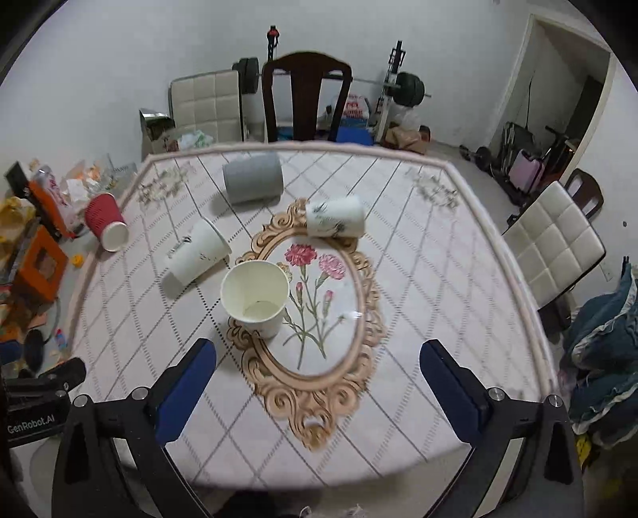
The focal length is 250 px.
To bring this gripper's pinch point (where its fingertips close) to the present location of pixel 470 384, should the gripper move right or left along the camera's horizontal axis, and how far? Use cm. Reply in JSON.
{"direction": "right", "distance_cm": 5.7}

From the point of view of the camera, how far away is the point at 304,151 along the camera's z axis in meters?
0.577

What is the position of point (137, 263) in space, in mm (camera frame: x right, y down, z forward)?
(-319, -14, 354)

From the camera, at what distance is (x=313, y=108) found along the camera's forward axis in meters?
1.019

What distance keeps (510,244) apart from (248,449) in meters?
1.231

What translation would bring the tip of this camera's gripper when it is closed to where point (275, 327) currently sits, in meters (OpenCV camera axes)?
(-0.050, 0.030, 0.155)

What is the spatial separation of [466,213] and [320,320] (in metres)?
0.457

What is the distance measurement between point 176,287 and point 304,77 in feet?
3.598

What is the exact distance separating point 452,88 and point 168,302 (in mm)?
2900

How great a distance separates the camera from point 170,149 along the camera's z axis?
0.870 m

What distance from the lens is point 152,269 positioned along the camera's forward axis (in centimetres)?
35.1

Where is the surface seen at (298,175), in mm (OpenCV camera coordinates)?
(-41, -212, 514)

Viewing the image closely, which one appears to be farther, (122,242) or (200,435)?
(122,242)

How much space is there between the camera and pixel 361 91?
72.68 inches

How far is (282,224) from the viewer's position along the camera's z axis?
1.399 ft

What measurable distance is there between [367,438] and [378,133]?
2.302 meters

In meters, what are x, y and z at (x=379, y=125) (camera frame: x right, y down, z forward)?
(0.565, -1.324, 1.906)

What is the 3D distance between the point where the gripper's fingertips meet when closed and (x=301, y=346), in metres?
0.193

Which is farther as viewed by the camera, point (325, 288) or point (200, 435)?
point (325, 288)

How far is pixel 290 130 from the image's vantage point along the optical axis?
2034mm

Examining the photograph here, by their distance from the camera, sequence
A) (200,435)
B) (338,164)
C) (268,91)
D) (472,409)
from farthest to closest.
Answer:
(268,91), (338,164), (200,435), (472,409)

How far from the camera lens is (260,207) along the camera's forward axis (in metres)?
0.448

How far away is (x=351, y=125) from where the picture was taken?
176.8cm

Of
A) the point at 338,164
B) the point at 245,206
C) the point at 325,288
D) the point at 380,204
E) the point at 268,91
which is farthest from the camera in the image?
the point at 268,91

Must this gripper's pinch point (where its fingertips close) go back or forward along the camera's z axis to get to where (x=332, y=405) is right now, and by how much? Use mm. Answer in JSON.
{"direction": "forward", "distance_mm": 141}

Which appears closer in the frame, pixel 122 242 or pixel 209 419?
pixel 209 419
